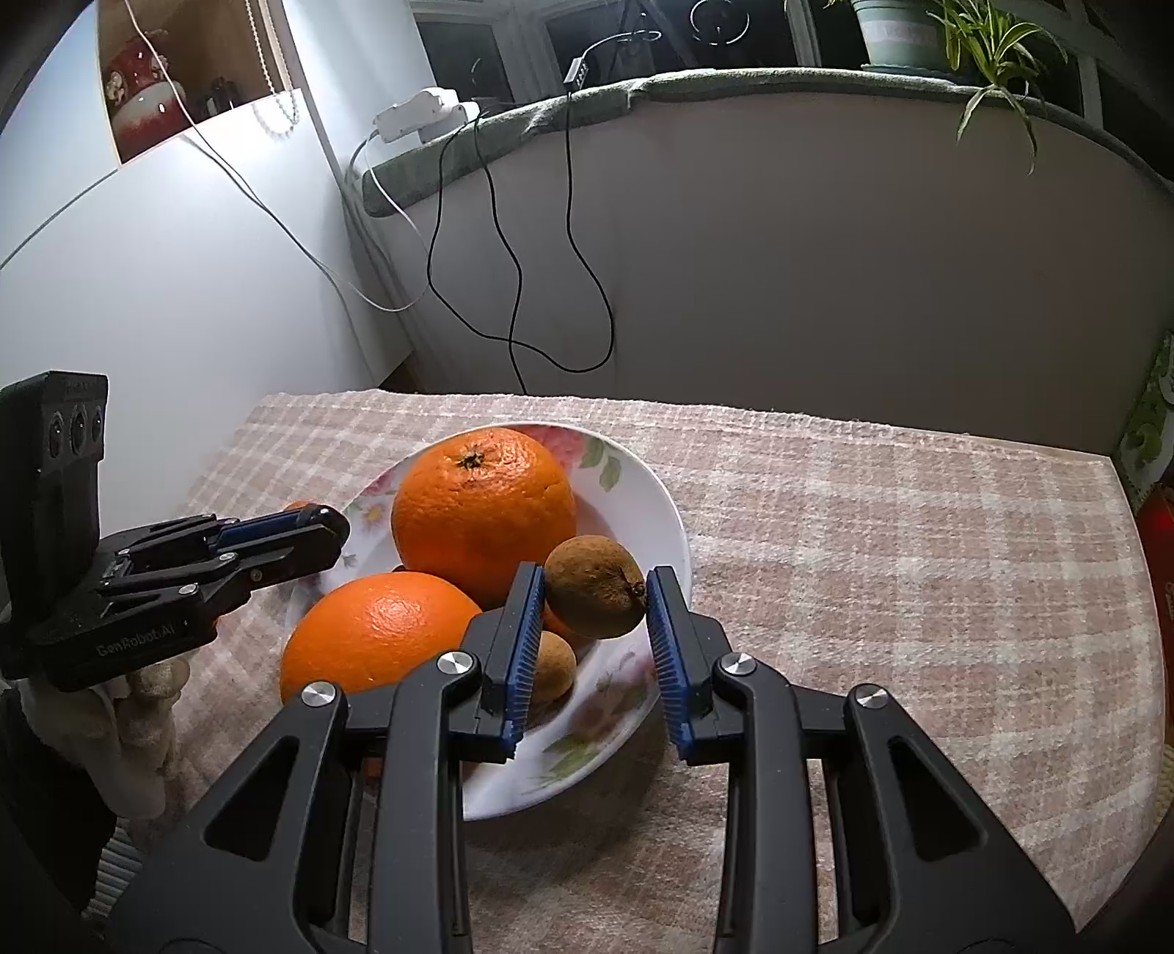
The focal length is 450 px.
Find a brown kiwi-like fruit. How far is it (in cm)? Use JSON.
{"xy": [593, 577], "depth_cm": 11.3}
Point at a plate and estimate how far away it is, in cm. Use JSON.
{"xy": [625, 505], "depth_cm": 17.9}
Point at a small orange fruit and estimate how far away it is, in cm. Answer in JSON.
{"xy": [381, 624], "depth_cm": 11.0}
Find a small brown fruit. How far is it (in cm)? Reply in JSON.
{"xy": [556, 657], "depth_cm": 13.6}
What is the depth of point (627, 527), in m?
0.174
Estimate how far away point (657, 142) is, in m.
0.370
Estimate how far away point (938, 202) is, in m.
0.290
